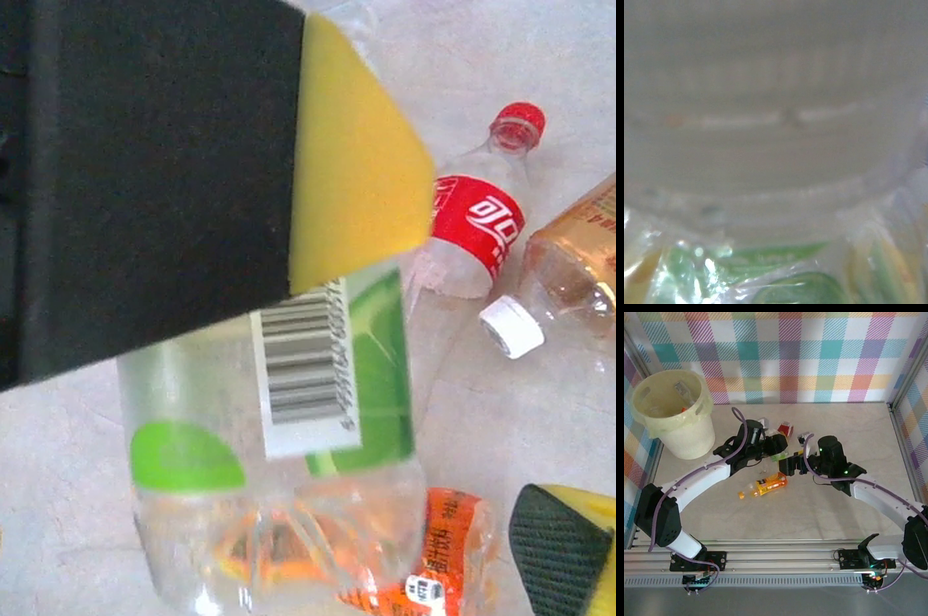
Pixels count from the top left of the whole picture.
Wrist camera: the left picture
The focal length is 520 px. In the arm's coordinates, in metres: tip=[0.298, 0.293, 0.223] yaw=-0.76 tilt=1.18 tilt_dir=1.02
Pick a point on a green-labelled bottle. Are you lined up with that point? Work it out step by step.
Green-labelled bottle: at (280, 437)
Spot straight below the gripper: (254, 516)
Offset right in the image ~ 0.010 m
Offset up in the image ~ 0.008 m
Image right, in the arm's axes = (cos(yaw), sin(yaw)) = (cos(-0.76), sin(-0.76)) = (0.725, -0.689)
Image up, in the arm's axes = (-sin(yaw), cos(yaw)) = (0.689, 0.725)
Move = offset right * image right + offset up * image up = 0.010 * (0.725, -0.689) + 0.008 * (0.689, 0.725) = (0.013, -0.001) m
Target = tip + move = (0.298, 0.293) + (0.013, -0.001) = (0.311, 0.292) m
Distance to move = sqrt(0.013**2 + (-0.001)**2) = 0.013 m
Lined up (within 0.02 m)? 0.013 < 0.02, so yes
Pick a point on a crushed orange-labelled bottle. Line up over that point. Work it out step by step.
Crushed orange-labelled bottle: at (437, 556)
Spot straight below the gripper: (254, 516)
Offset right in the image ~ 0.007 m
Offset up in the image ~ 0.023 m (measured in the arm's xy plane; from this camera angle, the point appears below the landing spot)
Image right, in the arm's axes = (cos(yaw), sin(yaw)) = (cos(-0.76), sin(-0.76)) = (0.725, -0.689)
Image up, in the arm's axes = (-sin(yaw), cos(yaw)) = (0.689, 0.725)
Move = offset right * image right + offset up * image up = 0.007 * (0.725, -0.689) + 0.023 * (0.689, 0.725) = (0.021, 0.012) m
Target = tip + move = (0.298, 0.293) + (0.021, 0.012) = (0.319, 0.305) m
Distance to move = sqrt(0.021**2 + 0.012**2) = 0.024 m
Lined up to begin with (within 0.02 m)? 0.024 >= 0.02, so no
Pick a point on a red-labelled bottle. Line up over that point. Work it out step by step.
Red-labelled bottle: at (472, 219)
Spot straight below the gripper: (254, 516)
Offset right in the image ~ 0.064 m
Offset up in the image ~ 0.192 m
Image right, in the arm's axes = (cos(yaw), sin(yaw)) = (cos(-0.76), sin(-0.76)) = (0.725, -0.689)
Image up, in the arm's axes = (-sin(yaw), cos(yaw)) = (0.689, 0.725)
Move = offset right * image right + offset up * image up = 0.064 * (0.725, -0.689) + 0.192 * (0.689, 0.725) = (0.179, 0.095) m
Target = tip + move = (0.298, 0.293) + (0.179, 0.095) = (0.477, 0.388) m
Distance to move = sqrt(0.179**2 + 0.095**2) = 0.203 m
Lined up to begin with (within 0.02 m)? 0.203 >= 0.02, so no
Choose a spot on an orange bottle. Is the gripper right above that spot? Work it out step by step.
Orange bottle: at (611, 252)
Spot straight below the gripper: (254, 516)
Offset right in the image ~ 0.113 m
Offset up in the image ~ 0.139 m
Image right, in the arm's axes = (cos(yaw), sin(yaw)) = (cos(-0.76), sin(-0.76)) = (0.725, -0.689)
Image up, in the arm's axes = (-sin(yaw), cos(yaw)) = (0.689, 0.725)
Move = offset right * image right + offset up * image up = 0.113 * (0.725, -0.689) + 0.139 * (0.689, 0.725) = (0.178, 0.023) m
Target = tip + move = (0.298, 0.293) + (0.178, 0.023) = (0.476, 0.316) m
Distance to move = sqrt(0.178**2 + 0.023**2) = 0.179 m
Lined up (within 0.02 m)? 0.179 >= 0.02, so no
